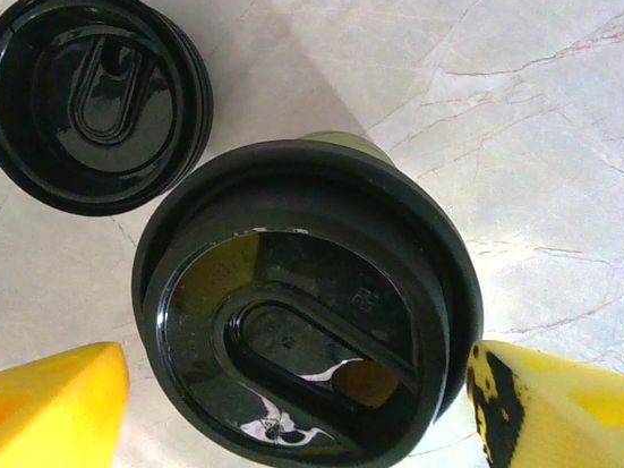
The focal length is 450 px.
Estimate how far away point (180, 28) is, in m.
0.19
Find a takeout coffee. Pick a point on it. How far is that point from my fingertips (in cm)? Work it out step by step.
Where the fingertips would meet: pixel (296, 365), depth ≈ 9.3 cm
Takeout coffee: pixel (306, 298), depth ≈ 9.2 cm
Forward = object depth - fingertip depth = 9.2 - 9.3 = -0.1 cm
Right of the fingertips ≈ 0.2 cm
Down from the fingertips ≈ -1.4 cm
Straight-line distance = √(forward² + right² + down²) = √((-0.1)² + 0.2² + (-1.4)²) = 1.4 cm
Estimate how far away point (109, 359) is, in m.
0.09
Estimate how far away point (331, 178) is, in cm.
9.2
